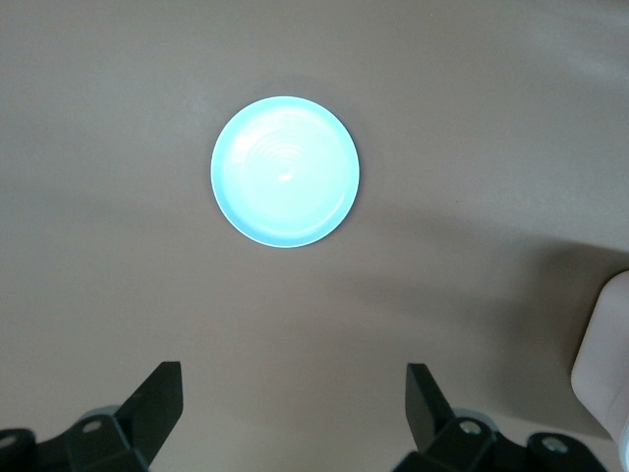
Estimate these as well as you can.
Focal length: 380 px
To line the gripper up with the blue plate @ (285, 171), it should move 3.1 centimeters to the left and 12.1 centimeters up.
Only counting the approach direction, the blue plate is forward of the fingertip plane by 33.2 centimeters.
